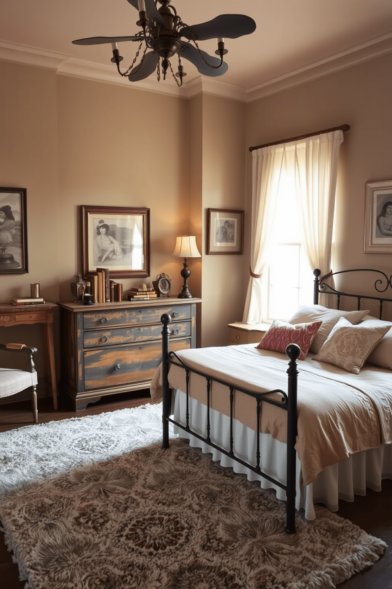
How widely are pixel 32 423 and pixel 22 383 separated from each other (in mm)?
431

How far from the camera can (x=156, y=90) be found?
5.34 meters

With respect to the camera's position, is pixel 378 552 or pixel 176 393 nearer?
pixel 378 552

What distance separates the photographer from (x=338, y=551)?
2422 millimetres

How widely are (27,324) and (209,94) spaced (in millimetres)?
3109

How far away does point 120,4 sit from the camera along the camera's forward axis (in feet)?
11.9

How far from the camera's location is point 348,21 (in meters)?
3.84

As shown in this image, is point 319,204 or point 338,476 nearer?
point 338,476

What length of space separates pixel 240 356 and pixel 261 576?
172 cm

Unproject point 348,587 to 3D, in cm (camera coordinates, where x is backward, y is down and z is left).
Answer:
(-221, 132, -69)

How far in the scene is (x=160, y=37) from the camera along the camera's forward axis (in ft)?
8.04

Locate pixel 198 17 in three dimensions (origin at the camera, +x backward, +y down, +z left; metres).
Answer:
(-3.88, -2.19, -0.02)

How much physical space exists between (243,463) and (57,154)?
3420 millimetres

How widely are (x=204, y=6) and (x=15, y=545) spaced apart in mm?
3757

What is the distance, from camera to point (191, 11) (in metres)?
3.76

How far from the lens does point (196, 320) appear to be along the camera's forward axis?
18.3 ft

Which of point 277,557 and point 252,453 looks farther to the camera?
point 252,453

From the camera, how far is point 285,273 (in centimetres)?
531

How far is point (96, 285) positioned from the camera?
15.8ft

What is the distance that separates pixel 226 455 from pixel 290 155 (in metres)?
3.11

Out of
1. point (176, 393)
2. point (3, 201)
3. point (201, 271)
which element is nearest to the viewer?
point (176, 393)

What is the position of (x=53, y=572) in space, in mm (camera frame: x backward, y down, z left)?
(-2289, 1293, 662)

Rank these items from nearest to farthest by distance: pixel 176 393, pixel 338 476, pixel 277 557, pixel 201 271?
pixel 277 557 → pixel 338 476 → pixel 176 393 → pixel 201 271
